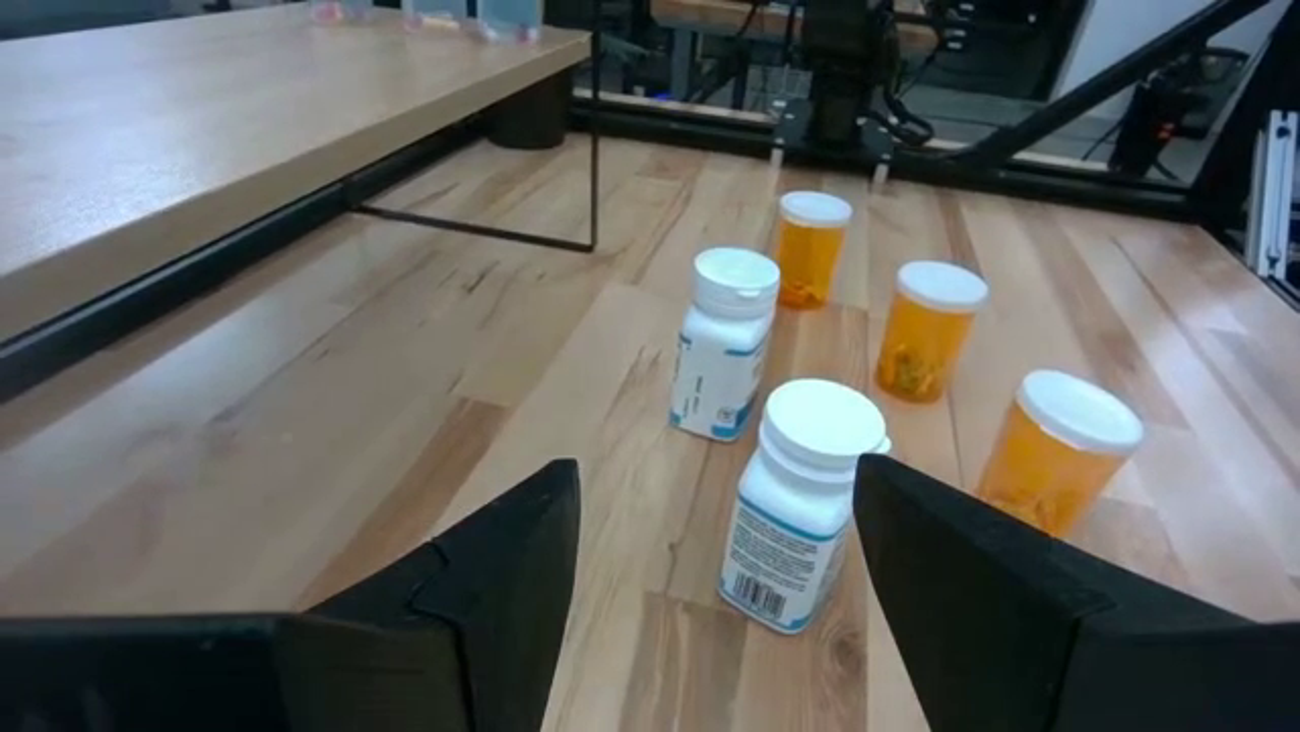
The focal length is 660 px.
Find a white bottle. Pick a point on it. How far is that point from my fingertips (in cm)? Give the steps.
Where the fingertips would meet: pixel (717, 487), depth ≈ 11.0 cm
White bottle: pixel (823, 423), depth ≈ 21.0 cm
Forward = object depth - fingertip depth = 21.0 - 11.0 = 10.0 cm
Right of the fingertips ≈ 4.3 cm
Down from the fingertips ≈ -0.3 cm
Total distance = √(forward² + right² + down²) = √(10.0² + 4.3² + (-0.3)²) = 10.9 cm
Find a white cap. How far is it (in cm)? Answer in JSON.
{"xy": [1077, 409], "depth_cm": 25.0}
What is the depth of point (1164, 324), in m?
0.464
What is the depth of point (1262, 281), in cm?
53.8
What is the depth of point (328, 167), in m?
0.204
